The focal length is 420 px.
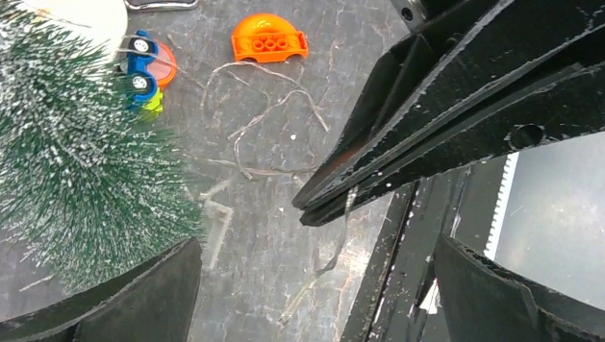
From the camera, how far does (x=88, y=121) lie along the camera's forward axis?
20.9 centimetres

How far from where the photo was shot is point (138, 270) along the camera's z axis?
0.108 metres

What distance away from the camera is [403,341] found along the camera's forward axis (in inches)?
18.72

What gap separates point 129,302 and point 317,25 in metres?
0.573

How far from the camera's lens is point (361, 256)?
19.87 inches

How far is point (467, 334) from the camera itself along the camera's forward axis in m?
0.110

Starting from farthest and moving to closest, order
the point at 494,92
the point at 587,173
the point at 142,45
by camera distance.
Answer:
the point at 587,173, the point at 142,45, the point at 494,92

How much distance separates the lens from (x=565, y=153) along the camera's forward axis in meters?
0.607

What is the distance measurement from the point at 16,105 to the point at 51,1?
44.8 cm

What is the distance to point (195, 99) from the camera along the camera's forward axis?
1.769 feet

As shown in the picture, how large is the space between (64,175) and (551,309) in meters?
0.223

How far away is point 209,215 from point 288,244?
0.098 m

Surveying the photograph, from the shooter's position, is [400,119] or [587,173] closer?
[400,119]

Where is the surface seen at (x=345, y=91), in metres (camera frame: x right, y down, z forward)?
(0.060, -0.109, 0.580)

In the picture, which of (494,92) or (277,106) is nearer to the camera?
(494,92)

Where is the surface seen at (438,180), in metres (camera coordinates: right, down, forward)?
(0.184, 0.013, 0.556)

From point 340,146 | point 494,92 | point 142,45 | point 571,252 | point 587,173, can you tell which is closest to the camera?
point 494,92

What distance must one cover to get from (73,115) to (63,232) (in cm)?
9.4

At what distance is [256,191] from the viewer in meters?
0.511

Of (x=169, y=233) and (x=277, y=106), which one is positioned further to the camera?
(x=277, y=106)

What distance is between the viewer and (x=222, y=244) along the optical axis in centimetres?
48.3

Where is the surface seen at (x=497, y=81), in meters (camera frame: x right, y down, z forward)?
(0.056, -0.026, 0.117)

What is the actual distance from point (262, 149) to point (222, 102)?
0.263ft
